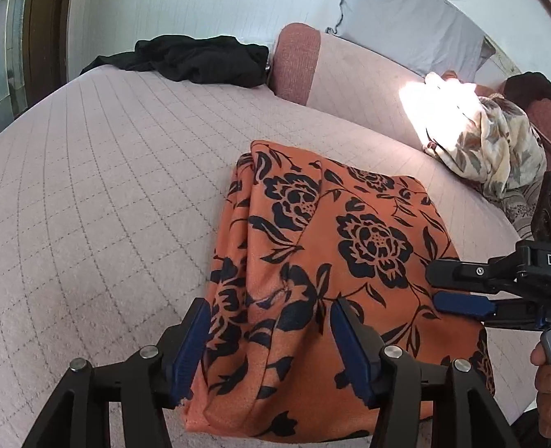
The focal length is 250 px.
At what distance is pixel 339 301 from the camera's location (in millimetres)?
106

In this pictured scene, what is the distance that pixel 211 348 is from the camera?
0.372 ft

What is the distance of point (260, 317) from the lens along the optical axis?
122 millimetres

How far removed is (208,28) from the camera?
0.679 m

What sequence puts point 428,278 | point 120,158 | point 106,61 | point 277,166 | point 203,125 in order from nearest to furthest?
point 428,278 → point 277,166 → point 120,158 → point 203,125 → point 106,61

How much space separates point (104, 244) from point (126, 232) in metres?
0.022

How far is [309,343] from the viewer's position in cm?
11.5

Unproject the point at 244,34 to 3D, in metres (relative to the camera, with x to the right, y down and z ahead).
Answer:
(-0.102, -0.672, 0.702)

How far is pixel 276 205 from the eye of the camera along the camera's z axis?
178 millimetres

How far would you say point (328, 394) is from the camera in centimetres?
10.1

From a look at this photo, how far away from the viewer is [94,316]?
12.7 cm

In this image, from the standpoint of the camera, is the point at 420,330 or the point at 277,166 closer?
the point at 420,330

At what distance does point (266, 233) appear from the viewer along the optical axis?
0.162m

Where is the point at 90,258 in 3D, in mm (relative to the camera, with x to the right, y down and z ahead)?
(-142, 25, 154)

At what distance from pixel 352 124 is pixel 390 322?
1.774ft

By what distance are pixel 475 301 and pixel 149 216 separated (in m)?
0.298

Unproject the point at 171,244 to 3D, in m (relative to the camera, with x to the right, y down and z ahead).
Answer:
(-0.083, 0.016, 0.189)

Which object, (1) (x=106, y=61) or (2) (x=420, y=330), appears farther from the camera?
(1) (x=106, y=61)

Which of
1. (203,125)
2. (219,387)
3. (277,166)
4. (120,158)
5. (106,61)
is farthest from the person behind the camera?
(106,61)

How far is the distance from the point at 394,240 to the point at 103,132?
384 mm

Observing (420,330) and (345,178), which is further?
(345,178)

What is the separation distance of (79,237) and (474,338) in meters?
0.343

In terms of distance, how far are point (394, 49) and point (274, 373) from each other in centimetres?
89.3
